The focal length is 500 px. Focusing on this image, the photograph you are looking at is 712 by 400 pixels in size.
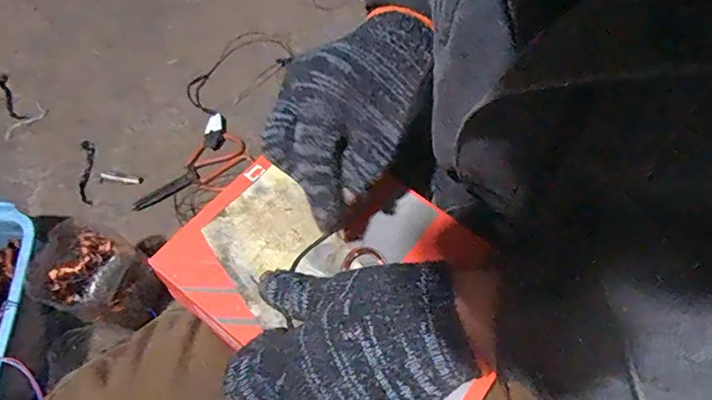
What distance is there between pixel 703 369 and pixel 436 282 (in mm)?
114

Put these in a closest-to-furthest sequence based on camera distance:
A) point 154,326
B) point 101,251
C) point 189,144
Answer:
point 154,326
point 101,251
point 189,144

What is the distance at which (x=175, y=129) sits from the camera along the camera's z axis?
849mm

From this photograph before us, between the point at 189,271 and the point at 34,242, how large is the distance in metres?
0.423

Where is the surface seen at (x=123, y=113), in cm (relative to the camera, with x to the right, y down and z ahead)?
(-40.1, -14.9, 85.6)

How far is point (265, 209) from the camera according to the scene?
1.095 feet

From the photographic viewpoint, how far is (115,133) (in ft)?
2.762

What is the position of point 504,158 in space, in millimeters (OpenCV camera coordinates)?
(75, -21, 251)

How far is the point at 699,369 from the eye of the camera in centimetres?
20.5

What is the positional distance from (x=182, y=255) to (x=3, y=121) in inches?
29.06

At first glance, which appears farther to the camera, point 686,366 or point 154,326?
point 154,326

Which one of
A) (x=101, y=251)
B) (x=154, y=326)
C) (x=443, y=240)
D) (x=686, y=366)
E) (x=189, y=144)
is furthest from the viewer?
(x=189, y=144)

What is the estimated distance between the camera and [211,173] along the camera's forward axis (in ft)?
2.709

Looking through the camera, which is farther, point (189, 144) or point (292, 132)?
point (189, 144)

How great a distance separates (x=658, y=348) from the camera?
0.207 m

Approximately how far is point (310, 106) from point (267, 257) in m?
0.104

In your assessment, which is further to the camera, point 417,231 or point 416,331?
point 417,231

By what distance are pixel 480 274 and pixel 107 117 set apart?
0.805m

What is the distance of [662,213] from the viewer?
0.708ft

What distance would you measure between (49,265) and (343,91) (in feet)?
1.689

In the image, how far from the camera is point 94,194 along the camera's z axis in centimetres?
80.0

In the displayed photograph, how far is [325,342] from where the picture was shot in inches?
9.27

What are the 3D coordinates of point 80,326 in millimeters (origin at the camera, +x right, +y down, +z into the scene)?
(-333, 152, 600)
